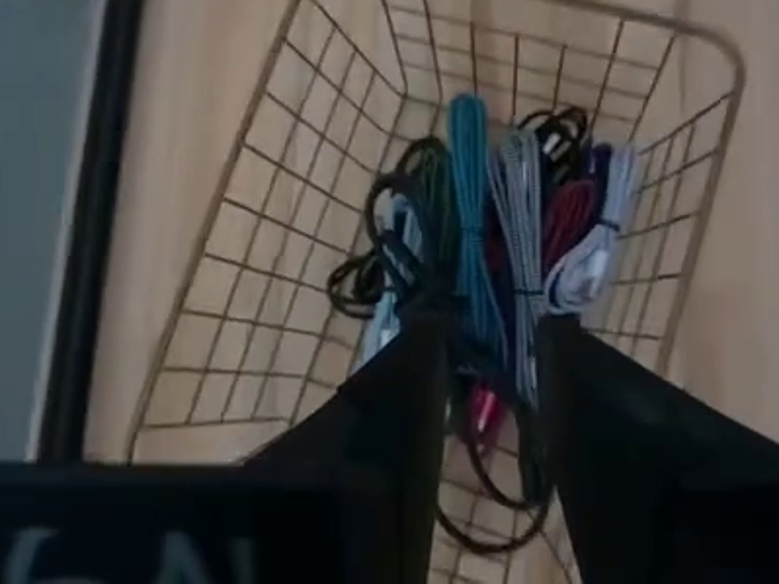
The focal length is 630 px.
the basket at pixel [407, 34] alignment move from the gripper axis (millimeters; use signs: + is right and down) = [-37, -39]
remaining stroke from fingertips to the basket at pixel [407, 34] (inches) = 14.4
